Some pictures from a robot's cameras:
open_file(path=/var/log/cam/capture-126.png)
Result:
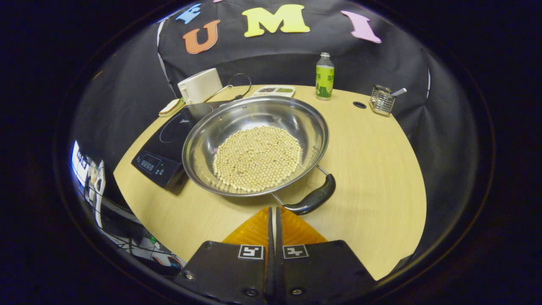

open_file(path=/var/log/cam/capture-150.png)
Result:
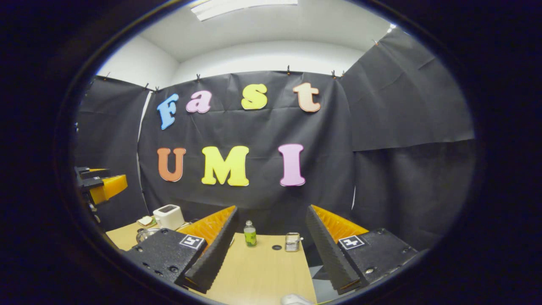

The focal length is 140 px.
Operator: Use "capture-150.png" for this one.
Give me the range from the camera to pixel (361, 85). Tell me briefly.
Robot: 27.2 inches or so.
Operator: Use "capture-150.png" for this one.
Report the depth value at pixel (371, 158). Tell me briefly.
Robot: Somewhere near 27.7 inches.
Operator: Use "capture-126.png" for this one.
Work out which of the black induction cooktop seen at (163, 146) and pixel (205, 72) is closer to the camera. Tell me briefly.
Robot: The black induction cooktop seen at (163, 146) is in front.
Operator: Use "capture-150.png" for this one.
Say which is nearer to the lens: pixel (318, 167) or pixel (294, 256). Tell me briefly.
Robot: Pixel (294, 256) sits closer.
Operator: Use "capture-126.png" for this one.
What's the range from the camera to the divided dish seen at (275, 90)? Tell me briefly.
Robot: Roughly 20.4 inches from the viewpoint.
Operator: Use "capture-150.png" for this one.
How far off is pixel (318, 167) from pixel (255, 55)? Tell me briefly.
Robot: Somewhere around 53.0 inches.
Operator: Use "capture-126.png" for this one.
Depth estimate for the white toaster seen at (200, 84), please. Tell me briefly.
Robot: It's 19.1 inches away.
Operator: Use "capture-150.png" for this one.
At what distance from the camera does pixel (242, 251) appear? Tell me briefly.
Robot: It's roughly 21.6 inches from the lens.
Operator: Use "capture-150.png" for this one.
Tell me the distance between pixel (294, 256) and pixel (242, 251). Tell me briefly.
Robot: Around 10.8 inches.
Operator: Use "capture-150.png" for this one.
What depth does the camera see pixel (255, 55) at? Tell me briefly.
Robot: 39.9 inches, roughly.
